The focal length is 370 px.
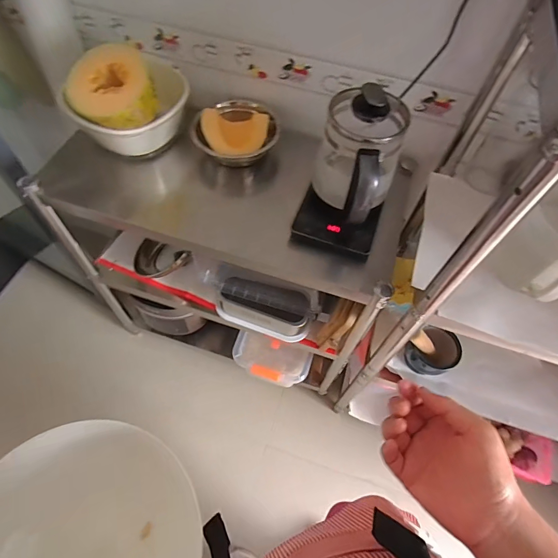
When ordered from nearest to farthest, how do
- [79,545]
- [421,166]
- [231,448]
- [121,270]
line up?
1. [79,545]
2. [421,166]
3. [121,270]
4. [231,448]

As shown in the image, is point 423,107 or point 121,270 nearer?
point 423,107

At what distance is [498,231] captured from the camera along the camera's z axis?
0.455 m

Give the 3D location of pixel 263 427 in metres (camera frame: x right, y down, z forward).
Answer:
(-0.060, 0.581, 1.439)

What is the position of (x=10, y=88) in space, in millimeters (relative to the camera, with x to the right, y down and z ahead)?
(-750, -533, 1029)

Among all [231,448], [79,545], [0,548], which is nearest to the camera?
[0,548]

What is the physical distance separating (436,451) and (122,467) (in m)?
0.285

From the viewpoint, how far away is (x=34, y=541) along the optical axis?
0.974 ft

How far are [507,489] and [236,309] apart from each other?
72.9 cm

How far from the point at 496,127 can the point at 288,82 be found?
45.0 cm

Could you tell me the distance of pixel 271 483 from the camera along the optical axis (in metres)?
1.381

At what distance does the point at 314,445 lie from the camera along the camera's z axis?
4.431 ft

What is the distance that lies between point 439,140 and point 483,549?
76.1cm

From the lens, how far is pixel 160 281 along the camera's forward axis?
1074mm

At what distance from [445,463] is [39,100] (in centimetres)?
138.3

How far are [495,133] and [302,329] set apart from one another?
60.4 cm

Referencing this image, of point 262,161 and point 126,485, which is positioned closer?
point 126,485

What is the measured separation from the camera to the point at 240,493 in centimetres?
141.5

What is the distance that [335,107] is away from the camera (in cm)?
62.6

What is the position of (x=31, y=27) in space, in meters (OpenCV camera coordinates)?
(-0.518, -0.528, 0.772)

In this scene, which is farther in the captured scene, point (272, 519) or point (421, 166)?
point (272, 519)

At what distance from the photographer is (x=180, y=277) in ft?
3.451

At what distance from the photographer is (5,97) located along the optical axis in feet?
3.352
